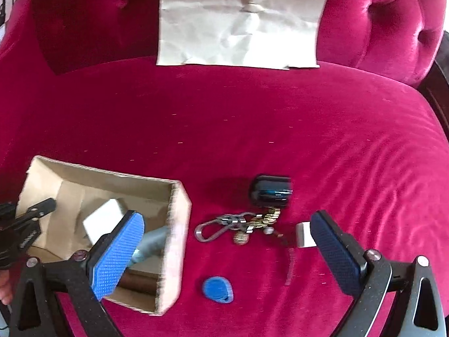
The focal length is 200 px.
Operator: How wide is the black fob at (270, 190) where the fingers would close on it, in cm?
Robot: 4.4 cm
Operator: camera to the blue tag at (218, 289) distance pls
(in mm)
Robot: 173 mm
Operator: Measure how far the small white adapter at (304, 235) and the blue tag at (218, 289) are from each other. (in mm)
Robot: 105 mm
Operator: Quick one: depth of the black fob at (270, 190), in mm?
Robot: 198 mm
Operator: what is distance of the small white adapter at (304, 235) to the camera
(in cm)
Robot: 18.5 cm
